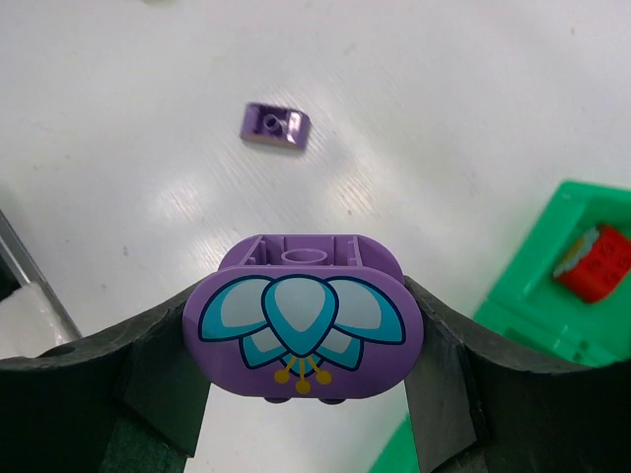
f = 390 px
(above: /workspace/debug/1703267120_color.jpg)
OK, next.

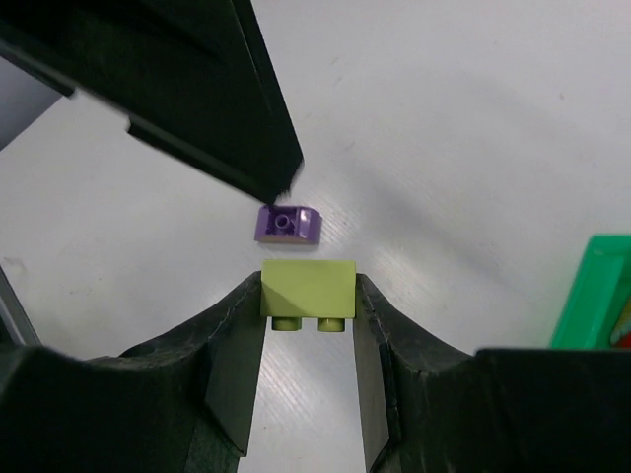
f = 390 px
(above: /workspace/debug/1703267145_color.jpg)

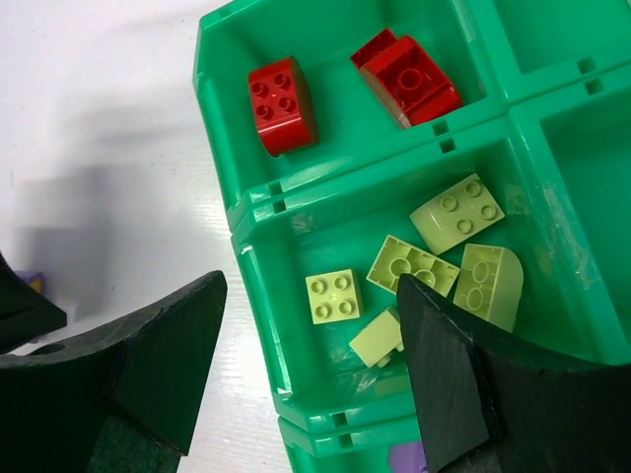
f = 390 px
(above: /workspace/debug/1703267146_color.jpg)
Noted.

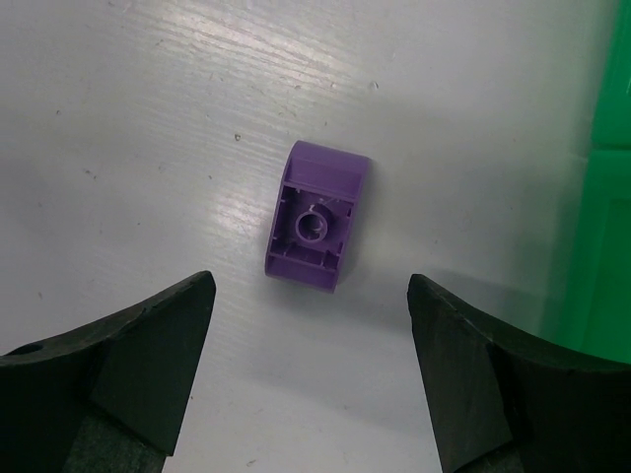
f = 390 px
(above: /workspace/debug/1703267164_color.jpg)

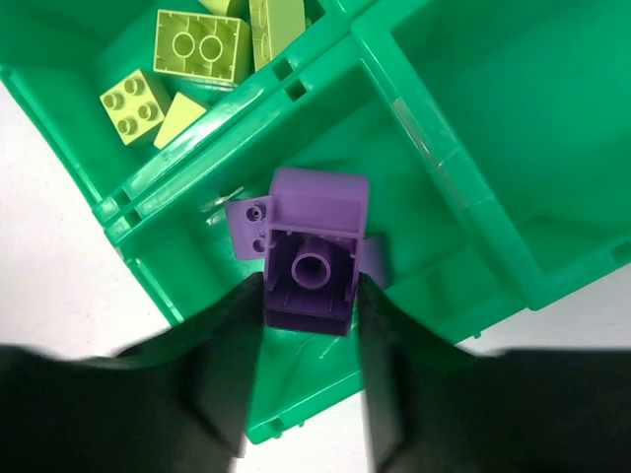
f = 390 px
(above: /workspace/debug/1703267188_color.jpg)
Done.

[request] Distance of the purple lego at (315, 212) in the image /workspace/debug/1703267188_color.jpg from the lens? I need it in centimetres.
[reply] Around 12.7 cm.
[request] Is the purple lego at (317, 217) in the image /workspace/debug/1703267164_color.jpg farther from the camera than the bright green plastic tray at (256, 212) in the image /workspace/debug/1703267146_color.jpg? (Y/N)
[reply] N.
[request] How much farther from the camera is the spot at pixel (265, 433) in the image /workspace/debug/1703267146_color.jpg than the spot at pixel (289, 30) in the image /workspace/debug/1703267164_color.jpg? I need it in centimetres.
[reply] 12.1 cm.
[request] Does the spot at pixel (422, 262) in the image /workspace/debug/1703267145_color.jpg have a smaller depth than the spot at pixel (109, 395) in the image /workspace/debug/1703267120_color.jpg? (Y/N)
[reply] N.
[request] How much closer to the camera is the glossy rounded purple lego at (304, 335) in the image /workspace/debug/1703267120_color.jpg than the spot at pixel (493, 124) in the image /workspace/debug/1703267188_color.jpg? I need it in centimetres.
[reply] 10.4 cm.
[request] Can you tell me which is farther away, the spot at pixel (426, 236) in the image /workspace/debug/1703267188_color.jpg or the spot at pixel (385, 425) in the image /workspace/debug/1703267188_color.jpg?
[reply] The spot at pixel (426, 236) in the image /workspace/debug/1703267188_color.jpg.
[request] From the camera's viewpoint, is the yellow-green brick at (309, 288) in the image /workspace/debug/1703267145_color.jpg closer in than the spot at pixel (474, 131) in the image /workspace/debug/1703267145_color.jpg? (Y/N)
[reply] Y.
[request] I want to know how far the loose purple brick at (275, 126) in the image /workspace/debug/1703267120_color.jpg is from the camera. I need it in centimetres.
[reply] Around 35.1 cm.
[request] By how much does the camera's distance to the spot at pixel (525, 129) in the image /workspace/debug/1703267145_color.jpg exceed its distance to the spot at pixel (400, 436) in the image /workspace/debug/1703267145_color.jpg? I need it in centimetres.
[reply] Around 30.2 cm.
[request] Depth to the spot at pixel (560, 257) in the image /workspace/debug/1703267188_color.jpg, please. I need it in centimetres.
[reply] Around 13.7 cm.
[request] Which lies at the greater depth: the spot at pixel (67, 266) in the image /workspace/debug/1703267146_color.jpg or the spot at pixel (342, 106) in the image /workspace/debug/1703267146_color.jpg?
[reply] The spot at pixel (67, 266) in the image /workspace/debug/1703267146_color.jpg.
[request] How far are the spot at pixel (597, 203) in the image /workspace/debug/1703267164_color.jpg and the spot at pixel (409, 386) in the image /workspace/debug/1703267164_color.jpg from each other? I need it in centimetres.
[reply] Around 11.6 cm.
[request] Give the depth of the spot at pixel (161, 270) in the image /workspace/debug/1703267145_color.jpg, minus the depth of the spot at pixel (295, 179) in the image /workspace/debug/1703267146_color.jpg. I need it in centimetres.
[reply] 20.3 cm.
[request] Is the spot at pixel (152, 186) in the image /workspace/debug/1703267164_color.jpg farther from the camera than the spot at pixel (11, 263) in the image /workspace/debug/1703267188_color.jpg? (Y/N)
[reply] N.
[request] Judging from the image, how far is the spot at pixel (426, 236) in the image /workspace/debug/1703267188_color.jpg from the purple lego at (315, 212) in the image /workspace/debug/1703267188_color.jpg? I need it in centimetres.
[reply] Around 10.7 cm.
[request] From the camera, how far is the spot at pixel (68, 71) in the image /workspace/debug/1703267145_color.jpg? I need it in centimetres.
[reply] Around 8.5 cm.
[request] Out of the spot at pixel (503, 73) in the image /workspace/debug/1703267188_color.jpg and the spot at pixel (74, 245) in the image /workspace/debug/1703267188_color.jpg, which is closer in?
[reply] The spot at pixel (503, 73) in the image /workspace/debug/1703267188_color.jpg.
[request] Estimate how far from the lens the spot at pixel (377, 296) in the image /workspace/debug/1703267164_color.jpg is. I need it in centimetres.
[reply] Around 18.1 cm.
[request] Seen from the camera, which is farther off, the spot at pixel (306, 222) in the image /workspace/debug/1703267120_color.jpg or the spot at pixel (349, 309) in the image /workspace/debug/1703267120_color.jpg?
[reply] The spot at pixel (306, 222) in the image /workspace/debug/1703267120_color.jpg.
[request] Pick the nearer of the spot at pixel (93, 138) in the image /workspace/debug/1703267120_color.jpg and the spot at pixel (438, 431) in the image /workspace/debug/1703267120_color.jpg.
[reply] The spot at pixel (438, 431) in the image /workspace/debug/1703267120_color.jpg.
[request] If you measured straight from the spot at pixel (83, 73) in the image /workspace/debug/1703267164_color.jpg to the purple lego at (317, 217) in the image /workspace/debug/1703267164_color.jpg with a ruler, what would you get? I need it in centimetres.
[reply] Around 12.4 cm.
